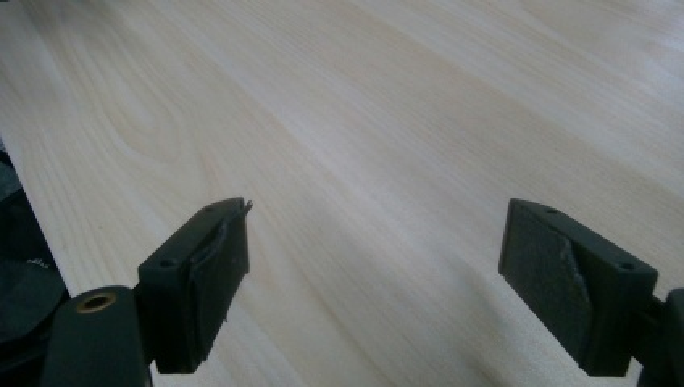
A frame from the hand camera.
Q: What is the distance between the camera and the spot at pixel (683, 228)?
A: 12.1 centimeters
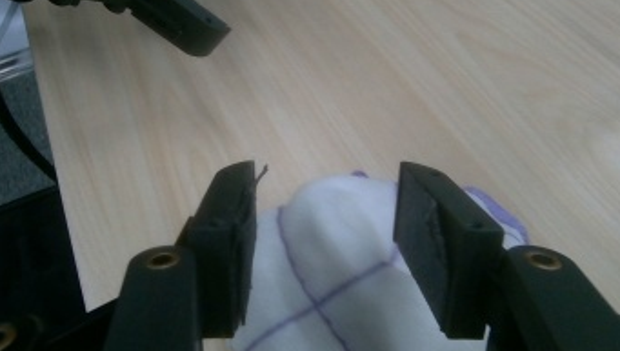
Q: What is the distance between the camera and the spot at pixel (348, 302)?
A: 15.4 centimeters
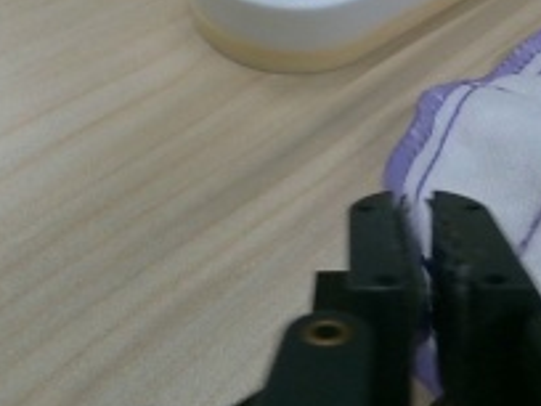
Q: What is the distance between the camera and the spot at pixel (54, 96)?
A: 17.6 centimeters
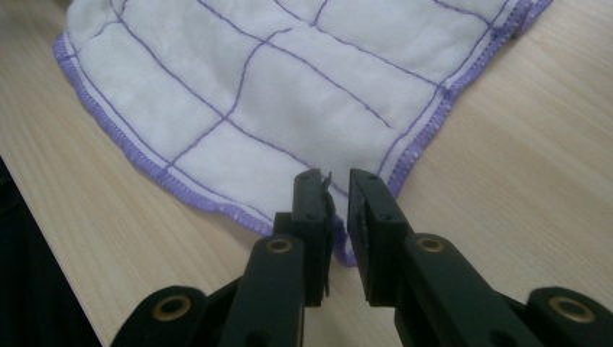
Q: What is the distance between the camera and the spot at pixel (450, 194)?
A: 14.0 centimeters
